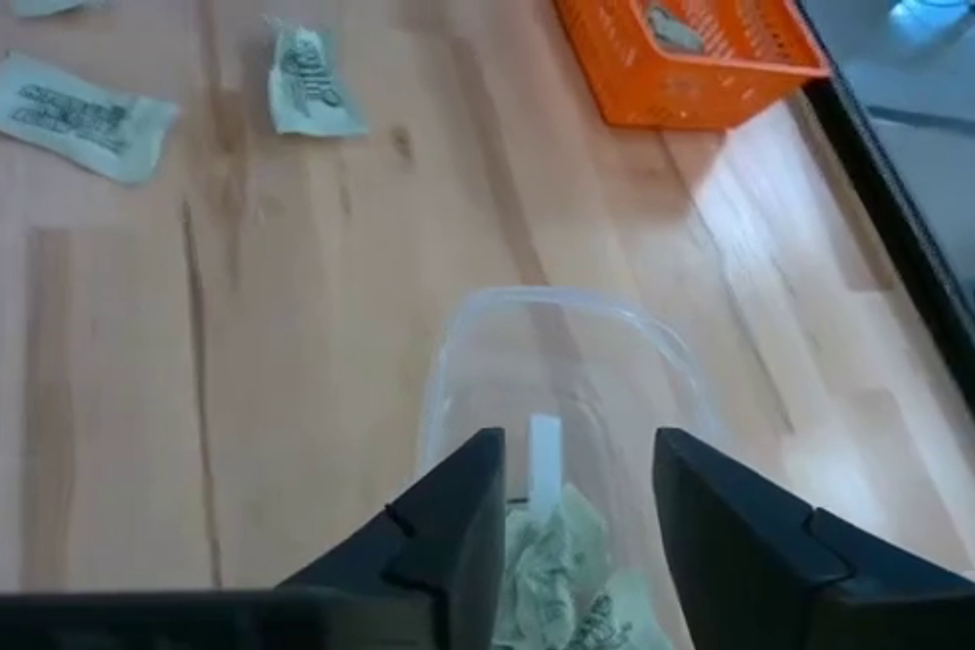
Prompt: With a left-right mirroring error, which side of the gripper would the pale green crinkly packet located at 98,125 show up on in the camera image, left or right?
A: right
B: left
Response: A

Prompt: In an unaltered print of this photo, which half, left or right, should you tell a friend to check for the basket located at 662,90?
A: left
B: right
Response: B

Prompt: To push the pale green crinkly packet located at 98,125 off the farther of the photo's left and right edges, which side of it do I poke, left or right?
A: right
B: left
Response: B

